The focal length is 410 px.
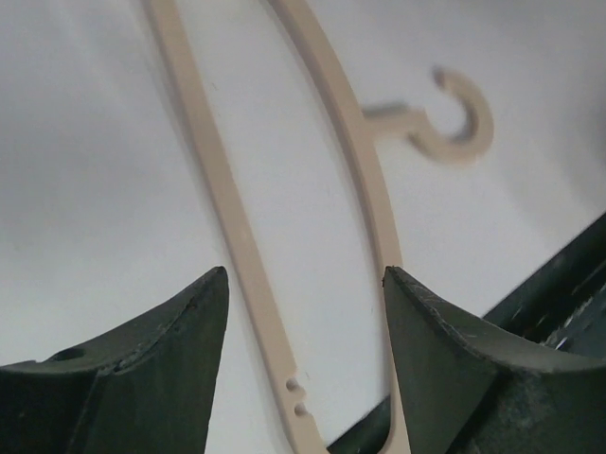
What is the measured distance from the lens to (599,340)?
0.988 feet

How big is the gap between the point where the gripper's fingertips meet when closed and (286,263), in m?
0.11

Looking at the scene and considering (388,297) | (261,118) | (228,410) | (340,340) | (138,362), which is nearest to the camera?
(138,362)

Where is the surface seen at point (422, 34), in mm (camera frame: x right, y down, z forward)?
(99, -160, 334)

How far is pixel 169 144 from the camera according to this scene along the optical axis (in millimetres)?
263

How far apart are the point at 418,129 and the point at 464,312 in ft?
0.77

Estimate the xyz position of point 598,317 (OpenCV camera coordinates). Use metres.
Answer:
(0.228, 0.070, 0.306)

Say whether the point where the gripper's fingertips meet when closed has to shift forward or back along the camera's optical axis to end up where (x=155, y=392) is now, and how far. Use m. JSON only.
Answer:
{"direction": "back", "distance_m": 0.071}

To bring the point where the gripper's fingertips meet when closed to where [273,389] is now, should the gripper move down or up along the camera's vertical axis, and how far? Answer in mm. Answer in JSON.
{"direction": "down", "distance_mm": 78}

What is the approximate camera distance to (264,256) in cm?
25.8

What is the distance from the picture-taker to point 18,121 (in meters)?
0.24

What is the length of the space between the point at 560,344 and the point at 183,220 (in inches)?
11.04

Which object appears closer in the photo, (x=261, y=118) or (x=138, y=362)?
(x=138, y=362)

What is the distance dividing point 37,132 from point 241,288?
0.508 feet

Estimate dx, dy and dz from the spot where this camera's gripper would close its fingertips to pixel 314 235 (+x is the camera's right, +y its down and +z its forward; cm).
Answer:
(0.7, -1.2, 12.0)

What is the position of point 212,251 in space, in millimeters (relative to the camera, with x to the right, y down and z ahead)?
(-56, 15, 252)

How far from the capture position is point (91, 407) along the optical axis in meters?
0.06

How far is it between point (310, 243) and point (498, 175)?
0.552ft

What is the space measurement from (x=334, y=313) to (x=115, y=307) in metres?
0.13

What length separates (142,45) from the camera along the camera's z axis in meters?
0.27

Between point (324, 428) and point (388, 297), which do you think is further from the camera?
point (324, 428)

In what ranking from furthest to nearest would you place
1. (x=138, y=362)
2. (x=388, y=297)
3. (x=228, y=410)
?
(x=228, y=410), (x=388, y=297), (x=138, y=362)

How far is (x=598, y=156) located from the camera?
1.155ft

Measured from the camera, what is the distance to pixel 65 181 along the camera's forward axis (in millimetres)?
243

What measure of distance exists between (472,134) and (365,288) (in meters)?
0.16

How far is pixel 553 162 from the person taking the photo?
0.34 m

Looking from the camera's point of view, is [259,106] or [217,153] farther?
[259,106]
